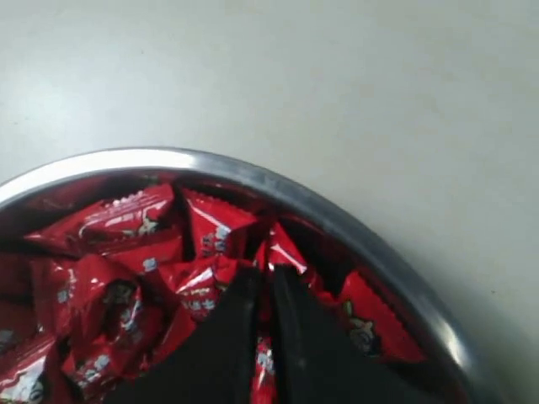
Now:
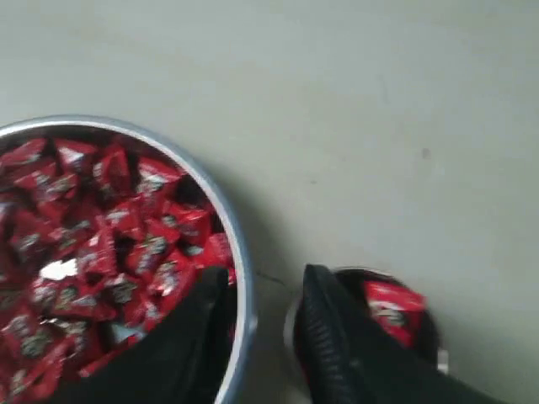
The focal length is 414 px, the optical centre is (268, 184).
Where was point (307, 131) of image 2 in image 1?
out of view
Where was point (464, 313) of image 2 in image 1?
out of view
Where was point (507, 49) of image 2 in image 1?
out of view
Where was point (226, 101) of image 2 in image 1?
[502, 138]
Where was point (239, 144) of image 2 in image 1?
[522, 245]
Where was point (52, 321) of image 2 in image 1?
out of view
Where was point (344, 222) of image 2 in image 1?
out of view
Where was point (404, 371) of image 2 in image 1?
on the gripper
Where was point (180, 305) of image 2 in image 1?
on the gripper
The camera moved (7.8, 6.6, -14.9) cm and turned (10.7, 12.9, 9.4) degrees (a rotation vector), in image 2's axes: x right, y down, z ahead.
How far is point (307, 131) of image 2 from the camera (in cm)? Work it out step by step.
In image 1: out of view, so can't triangulate
Depth by eye ≈ 30.3 cm
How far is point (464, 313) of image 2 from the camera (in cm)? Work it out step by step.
In image 1: out of view, so can't triangulate
Depth by eye ≈ 25.5 cm
